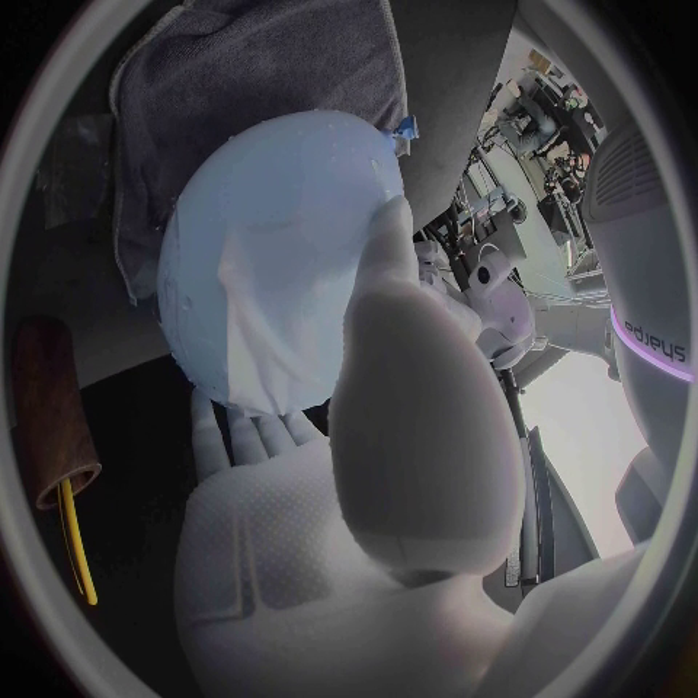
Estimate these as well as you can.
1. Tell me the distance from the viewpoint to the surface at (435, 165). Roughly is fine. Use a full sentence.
The z-distance from the camera to the surface at (435, 165) is 28cm.
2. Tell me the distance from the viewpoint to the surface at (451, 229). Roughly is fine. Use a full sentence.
The z-distance from the camera to the surface at (451, 229) is 67cm.
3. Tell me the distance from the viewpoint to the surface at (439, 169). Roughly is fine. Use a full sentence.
The z-distance from the camera to the surface at (439, 169) is 30cm.
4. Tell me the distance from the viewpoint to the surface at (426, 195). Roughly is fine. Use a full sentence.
The z-distance from the camera to the surface at (426, 195) is 38cm.
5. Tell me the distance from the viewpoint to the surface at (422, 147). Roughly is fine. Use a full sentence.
The z-distance from the camera to the surface at (422, 147) is 22cm.
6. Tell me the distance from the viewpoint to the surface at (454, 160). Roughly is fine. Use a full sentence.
The z-distance from the camera to the surface at (454, 160) is 29cm.
